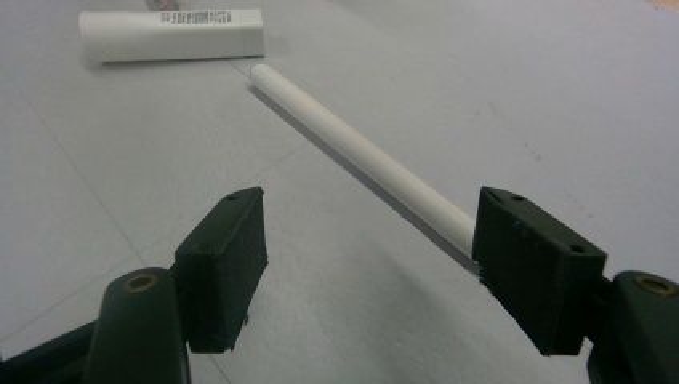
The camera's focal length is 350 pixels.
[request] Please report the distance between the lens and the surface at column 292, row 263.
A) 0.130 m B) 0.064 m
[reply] A)
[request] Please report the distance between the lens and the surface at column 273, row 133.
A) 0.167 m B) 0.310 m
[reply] A)
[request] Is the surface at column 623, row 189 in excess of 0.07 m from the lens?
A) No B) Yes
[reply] B)
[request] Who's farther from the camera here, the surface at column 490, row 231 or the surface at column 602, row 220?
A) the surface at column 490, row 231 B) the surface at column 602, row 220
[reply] B)
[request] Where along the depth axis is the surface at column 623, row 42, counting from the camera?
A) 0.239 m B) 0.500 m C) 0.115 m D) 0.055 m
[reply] A)
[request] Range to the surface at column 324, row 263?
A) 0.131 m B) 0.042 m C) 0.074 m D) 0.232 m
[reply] A)
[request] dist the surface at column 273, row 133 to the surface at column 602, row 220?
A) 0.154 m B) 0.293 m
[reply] A)
